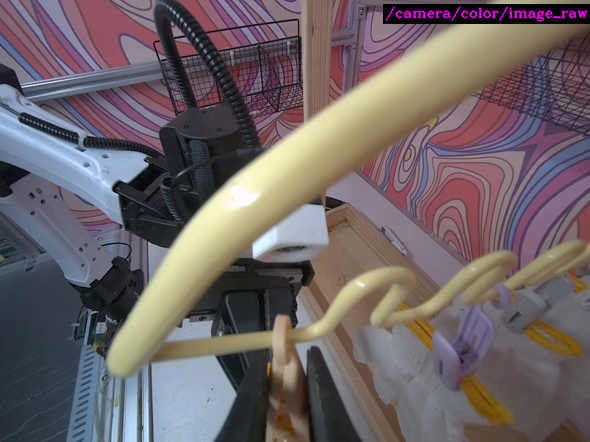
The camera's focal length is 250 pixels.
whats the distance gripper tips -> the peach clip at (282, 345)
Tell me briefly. The fingertips are 2.5 cm from the peach clip at (282, 345).
